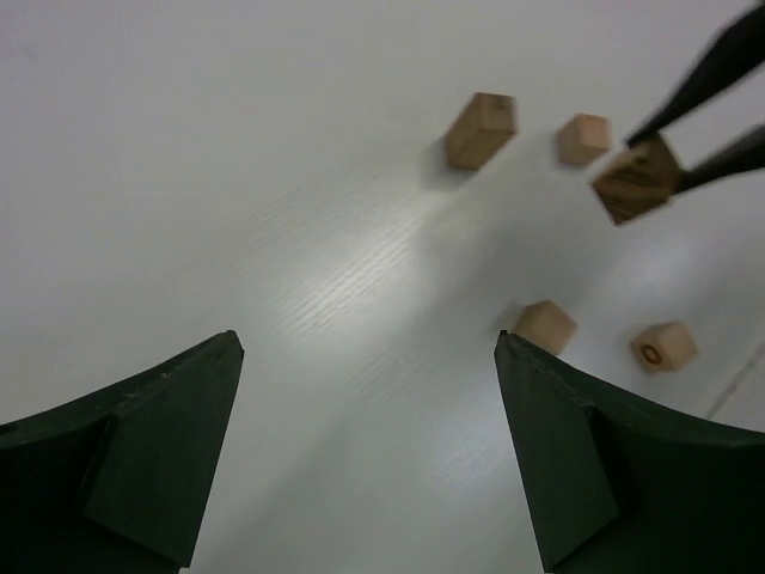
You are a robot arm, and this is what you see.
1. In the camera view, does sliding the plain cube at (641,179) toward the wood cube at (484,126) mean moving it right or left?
Left
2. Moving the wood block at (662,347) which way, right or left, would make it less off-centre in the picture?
Left
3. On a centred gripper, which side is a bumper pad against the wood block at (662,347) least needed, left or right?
Left
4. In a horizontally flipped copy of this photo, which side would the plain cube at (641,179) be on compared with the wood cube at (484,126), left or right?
Left
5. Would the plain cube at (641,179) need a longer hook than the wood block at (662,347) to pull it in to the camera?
No
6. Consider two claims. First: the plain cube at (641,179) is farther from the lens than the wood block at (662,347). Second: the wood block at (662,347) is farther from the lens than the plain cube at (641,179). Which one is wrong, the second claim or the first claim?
The first claim
